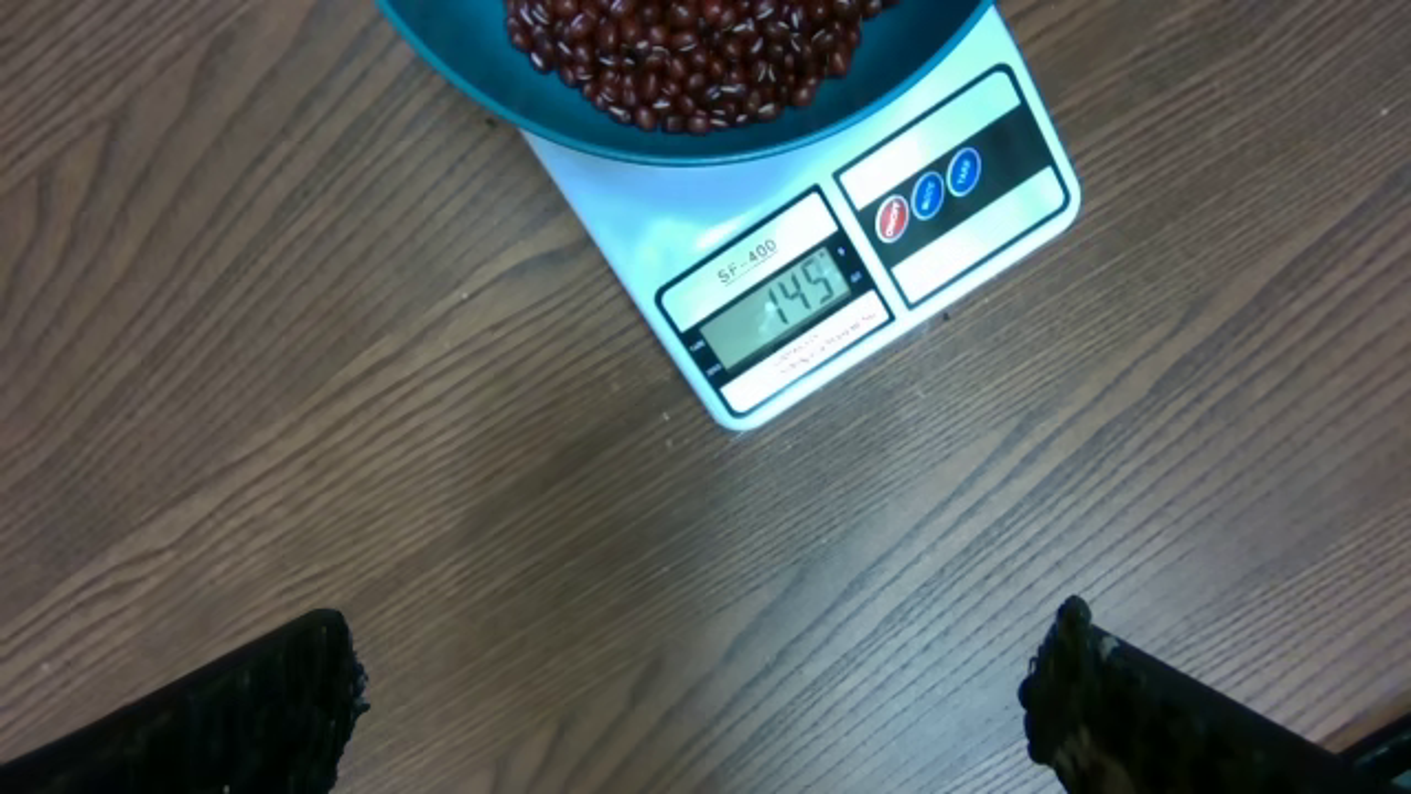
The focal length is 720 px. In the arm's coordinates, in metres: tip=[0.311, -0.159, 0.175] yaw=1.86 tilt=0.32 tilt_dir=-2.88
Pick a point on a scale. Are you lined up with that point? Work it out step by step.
Scale: at (790, 254)
Where the gripper would land: (701, 419)
Offset right in the picture ≈ 0.030 m
Offset up in the picture ≈ 0.062 m
Picture right, in the arm's axes = (cos(yaw), sin(yaw)) = (cos(1.86), sin(1.86)) = (-0.285, 0.958)
Picture up, in the arm's axes = (-sin(yaw), cos(yaw)) = (-0.958, -0.285)
Move = offset right × picture right + offset up × picture up = 0.030 × (-0.285, 0.958) + 0.062 × (-0.958, -0.285) = (-0.068, 0.011) m
Goal = tip + move = (0.311, -0.159) + (-0.068, 0.011) = (0.243, -0.148) m
Distance to move = √((-0.068)² + 0.011²) = 0.069 m
Lined up (within 0.02 m)? 0.069 ≥ 0.02, so no
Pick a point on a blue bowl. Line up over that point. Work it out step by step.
Blue bowl: at (437, 31)
Where the gripper would land: (701, 419)
Offset right in the picture ≈ -0.065 m
Offset up in the picture ≈ 0.110 m
Picture right, in the arm's axes = (cos(yaw), sin(yaw)) = (cos(1.86), sin(1.86)) = (-0.285, 0.958)
Picture up, in the arm's axes = (-sin(yaw), cos(yaw)) = (-0.958, -0.285)
Move = offset right × picture right + offset up × picture up = -0.065 × (-0.285, 0.958) + 0.110 × (-0.958, -0.285) = (-0.087, -0.094) m
Goal = tip + move = (0.311, -0.159) + (-0.087, -0.094) = (0.224, -0.253) m
Distance to move = √((-0.087)² + (-0.094)²) = 0.128 m
Already lined up (within 0.02 m)? 0.128 ≥ 0.02, so no
